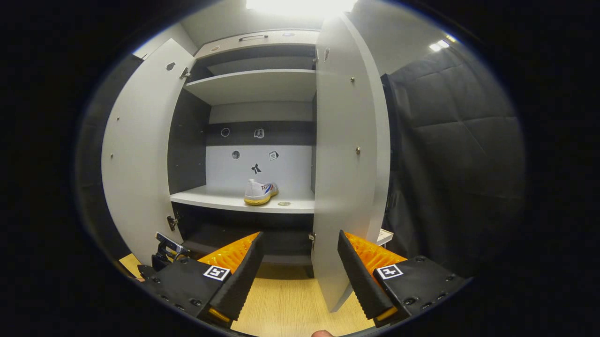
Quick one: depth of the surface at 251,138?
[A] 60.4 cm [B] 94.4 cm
[A]

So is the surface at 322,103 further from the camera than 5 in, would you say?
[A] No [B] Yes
[B]

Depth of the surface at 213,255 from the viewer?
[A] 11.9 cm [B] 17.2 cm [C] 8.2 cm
[C]

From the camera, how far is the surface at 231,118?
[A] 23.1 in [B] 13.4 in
[A]

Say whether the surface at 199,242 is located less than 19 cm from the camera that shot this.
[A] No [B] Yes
[A]

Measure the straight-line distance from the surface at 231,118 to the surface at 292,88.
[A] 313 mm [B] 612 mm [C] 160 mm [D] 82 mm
[A]

